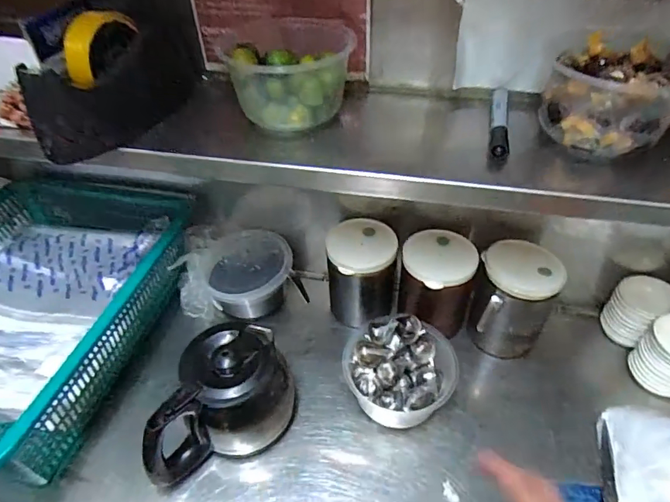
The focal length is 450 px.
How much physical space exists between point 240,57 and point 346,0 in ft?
0.456

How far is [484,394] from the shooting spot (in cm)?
62.9

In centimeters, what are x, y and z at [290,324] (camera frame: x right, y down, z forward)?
(-7.2, 12.0, 73.7)

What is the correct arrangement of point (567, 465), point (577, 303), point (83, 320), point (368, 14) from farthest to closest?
1. point (577, 303)
2. point (83, 320)
3. point (567, 465)
4. point (368, 14)

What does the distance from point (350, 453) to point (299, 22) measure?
52.0 cm

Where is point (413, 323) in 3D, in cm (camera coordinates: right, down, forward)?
(10.0, 9.3, 57.9)

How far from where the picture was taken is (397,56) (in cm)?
51.2

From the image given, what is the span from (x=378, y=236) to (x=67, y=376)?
0.419 meters

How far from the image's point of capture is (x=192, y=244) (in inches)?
29.86

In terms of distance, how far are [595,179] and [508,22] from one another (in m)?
0.183

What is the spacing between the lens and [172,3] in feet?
1.754

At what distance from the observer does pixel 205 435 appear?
1.762 feet

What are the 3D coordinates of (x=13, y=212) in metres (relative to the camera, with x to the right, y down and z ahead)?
(-0.535, -0.064, 0.754)

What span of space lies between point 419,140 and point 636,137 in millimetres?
227

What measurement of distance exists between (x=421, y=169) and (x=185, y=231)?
412 mm

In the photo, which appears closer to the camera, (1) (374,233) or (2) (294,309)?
(1) (374,233)

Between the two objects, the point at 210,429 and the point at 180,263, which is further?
the point at 180,263

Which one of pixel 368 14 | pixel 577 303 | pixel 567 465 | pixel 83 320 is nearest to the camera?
pixel 368 14

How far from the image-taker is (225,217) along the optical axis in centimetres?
80.4

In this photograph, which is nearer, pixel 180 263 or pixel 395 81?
pixel 395 81

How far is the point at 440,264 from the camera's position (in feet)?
1.999

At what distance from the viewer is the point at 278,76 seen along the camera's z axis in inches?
17.92

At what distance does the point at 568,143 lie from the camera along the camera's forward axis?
16.73 inches
